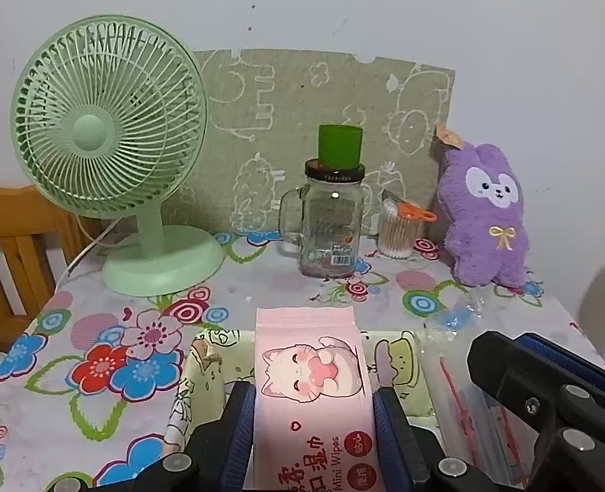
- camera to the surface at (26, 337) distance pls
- 13.5 inches
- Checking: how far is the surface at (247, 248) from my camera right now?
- 21.5 inches
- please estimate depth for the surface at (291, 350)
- 5.1 inches
